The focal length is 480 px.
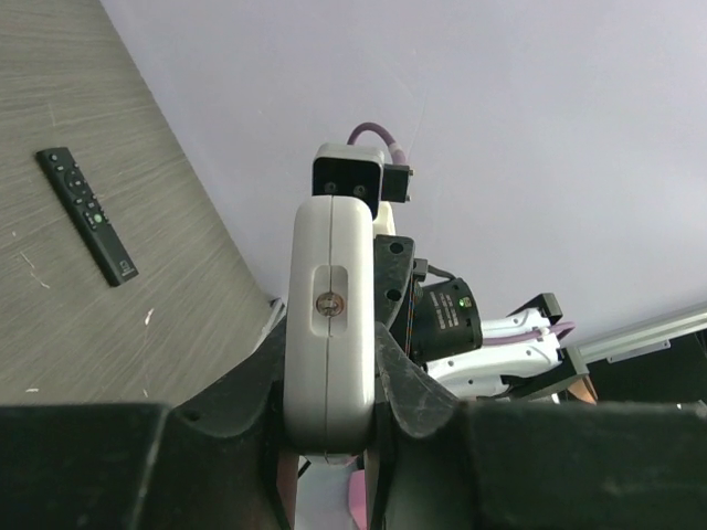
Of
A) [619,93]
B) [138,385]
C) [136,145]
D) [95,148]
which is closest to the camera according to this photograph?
[138,385]

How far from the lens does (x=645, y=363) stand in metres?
0.93

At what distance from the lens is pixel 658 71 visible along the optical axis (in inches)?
27.02

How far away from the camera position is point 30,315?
391mm

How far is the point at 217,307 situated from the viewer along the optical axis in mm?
671

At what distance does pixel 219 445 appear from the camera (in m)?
0.04

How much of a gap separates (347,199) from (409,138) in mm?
671

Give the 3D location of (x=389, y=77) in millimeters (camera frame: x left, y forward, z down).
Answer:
(-53, 711, -279)

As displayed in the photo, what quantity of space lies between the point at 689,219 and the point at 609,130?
0.655 ft

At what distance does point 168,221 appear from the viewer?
63.4 centimetres

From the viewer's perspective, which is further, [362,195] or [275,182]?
[275,182]

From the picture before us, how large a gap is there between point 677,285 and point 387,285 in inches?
29.90

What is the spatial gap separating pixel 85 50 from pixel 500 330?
60.8 cm

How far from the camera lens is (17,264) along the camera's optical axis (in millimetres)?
395

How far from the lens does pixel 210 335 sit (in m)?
0.63

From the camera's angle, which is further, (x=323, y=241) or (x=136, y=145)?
(x=136, y=145)

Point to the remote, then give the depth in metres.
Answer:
(86,215), 0.476 metres

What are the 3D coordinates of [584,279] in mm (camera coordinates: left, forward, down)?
(-389, 812, 25)
